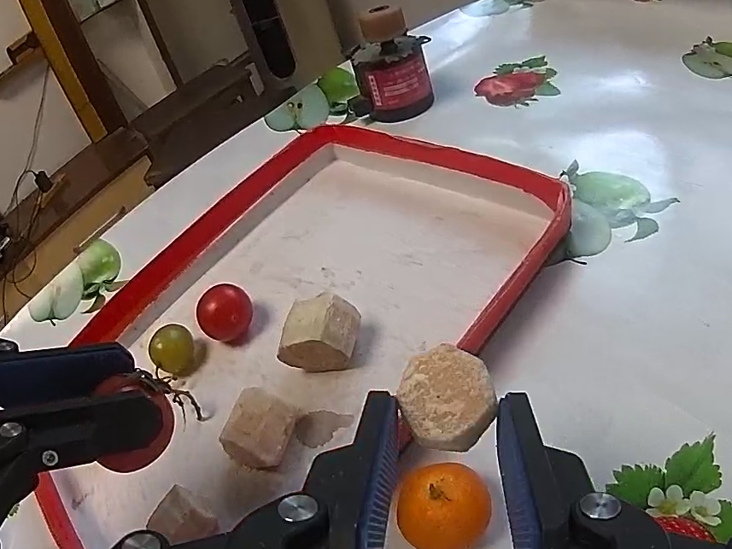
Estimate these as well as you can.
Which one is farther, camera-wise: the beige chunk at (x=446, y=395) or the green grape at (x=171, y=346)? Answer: the green grape
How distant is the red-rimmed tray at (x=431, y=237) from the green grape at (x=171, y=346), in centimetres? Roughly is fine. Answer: approximately 16 cm
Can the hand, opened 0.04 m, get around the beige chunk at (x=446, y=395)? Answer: yes
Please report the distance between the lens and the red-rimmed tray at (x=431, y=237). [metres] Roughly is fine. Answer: approximately 0.30 m
